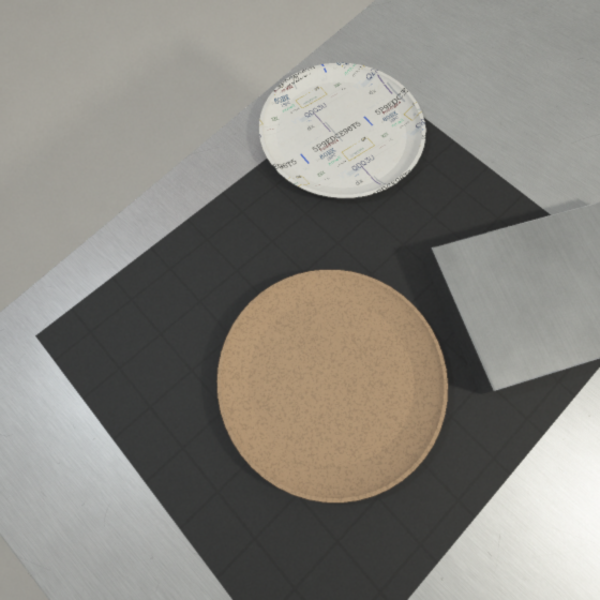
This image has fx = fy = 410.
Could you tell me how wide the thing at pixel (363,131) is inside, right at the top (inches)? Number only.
5.0
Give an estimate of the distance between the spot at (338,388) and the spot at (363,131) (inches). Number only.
8.2
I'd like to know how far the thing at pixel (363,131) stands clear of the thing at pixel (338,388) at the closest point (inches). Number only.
2.3
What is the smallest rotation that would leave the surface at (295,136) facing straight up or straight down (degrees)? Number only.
0
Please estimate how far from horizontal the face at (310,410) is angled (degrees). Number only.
0
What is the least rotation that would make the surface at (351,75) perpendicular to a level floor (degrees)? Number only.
61
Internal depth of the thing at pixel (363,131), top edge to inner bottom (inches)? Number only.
0.3
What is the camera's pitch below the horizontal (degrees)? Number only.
71
